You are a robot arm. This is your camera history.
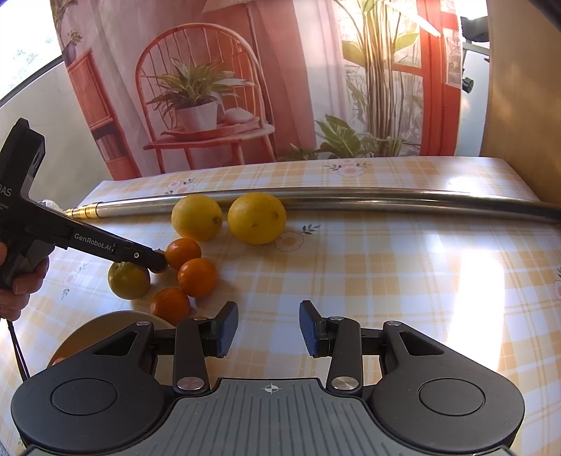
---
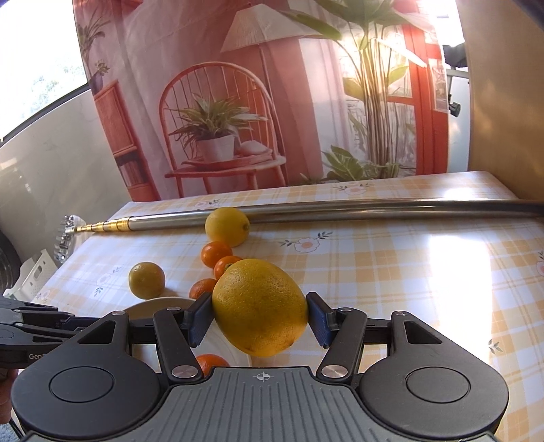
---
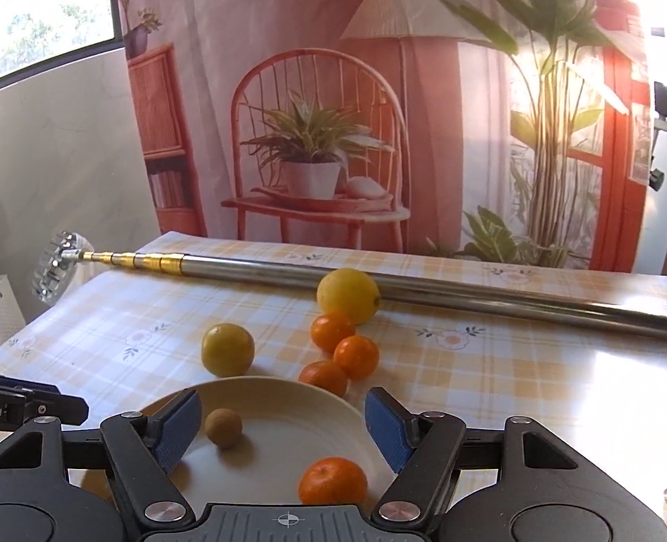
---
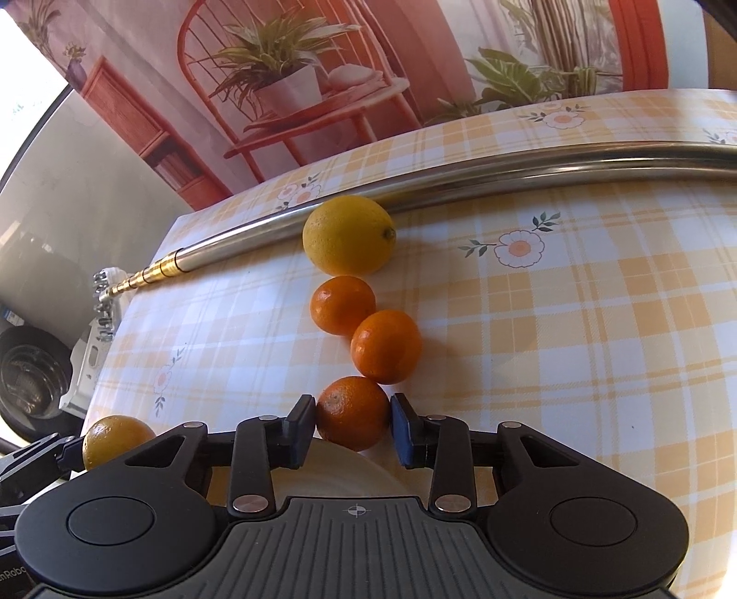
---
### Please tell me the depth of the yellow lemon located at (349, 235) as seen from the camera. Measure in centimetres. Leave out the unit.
20.0

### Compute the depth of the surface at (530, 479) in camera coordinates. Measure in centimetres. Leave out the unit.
6.1

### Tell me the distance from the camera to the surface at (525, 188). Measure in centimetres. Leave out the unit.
19.5

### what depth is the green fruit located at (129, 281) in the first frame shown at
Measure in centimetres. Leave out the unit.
23.7

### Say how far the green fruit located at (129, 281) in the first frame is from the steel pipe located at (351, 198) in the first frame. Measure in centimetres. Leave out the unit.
25.0

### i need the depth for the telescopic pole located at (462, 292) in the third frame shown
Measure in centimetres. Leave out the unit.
39.2

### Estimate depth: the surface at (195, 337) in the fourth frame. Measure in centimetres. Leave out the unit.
30.1

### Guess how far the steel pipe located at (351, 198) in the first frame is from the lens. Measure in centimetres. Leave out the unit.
27.6

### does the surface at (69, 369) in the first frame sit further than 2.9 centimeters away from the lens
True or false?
True

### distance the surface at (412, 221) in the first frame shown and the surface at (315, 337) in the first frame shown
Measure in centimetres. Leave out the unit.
22.5

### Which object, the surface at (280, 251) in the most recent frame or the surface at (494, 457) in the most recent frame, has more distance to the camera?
surface at (280, 251) in the most recent frame

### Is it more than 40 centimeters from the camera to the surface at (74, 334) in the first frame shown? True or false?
False

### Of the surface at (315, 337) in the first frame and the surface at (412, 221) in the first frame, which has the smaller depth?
surface at (315, 337) in the first frame

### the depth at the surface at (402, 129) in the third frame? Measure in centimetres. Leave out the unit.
74.3

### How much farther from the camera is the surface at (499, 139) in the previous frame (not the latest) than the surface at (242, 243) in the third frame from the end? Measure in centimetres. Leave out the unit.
32.4

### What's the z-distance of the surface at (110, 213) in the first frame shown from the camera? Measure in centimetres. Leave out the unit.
38.9

